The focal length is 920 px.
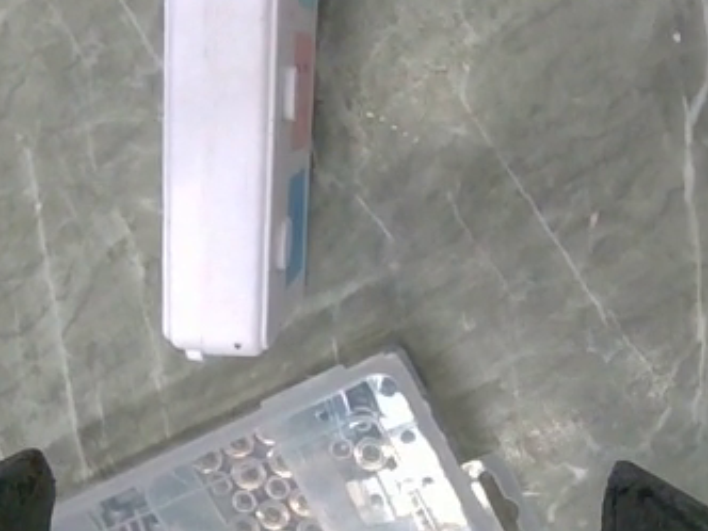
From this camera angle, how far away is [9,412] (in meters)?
0.364

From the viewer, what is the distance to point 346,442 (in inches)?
11.89

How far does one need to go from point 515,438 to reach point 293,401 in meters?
0.087

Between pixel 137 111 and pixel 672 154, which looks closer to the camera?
pixel 672 154

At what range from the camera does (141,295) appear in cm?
34.5

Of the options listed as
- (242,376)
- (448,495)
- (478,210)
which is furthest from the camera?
(242,376)

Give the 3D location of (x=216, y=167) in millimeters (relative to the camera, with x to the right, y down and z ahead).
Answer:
(-37, -26, 250)

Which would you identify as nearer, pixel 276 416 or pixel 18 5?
pixel 276 416

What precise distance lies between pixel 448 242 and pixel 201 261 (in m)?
0.102

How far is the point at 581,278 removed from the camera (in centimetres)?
32.0

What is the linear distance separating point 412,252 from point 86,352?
132mm

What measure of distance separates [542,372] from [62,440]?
0.189m

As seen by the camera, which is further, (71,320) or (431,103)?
(71,320)

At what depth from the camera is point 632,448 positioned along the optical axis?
1.077 ft

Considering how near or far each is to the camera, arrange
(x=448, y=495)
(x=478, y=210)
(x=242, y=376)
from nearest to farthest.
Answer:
(x=448, y=495)
(x=478, y=210)
(x=242, y=376)

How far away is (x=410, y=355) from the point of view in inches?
13.15

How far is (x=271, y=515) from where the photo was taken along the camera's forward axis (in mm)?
310

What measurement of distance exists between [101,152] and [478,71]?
13.6cm

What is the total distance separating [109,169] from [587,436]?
7.79 inches

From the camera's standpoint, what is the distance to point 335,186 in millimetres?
327

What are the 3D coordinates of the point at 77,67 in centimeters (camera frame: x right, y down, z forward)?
(-9.7, -6.9, 33.3)

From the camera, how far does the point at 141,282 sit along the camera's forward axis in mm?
344

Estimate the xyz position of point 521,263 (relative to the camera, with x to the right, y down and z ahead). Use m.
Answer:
(0.058, 0.000, 0.322)
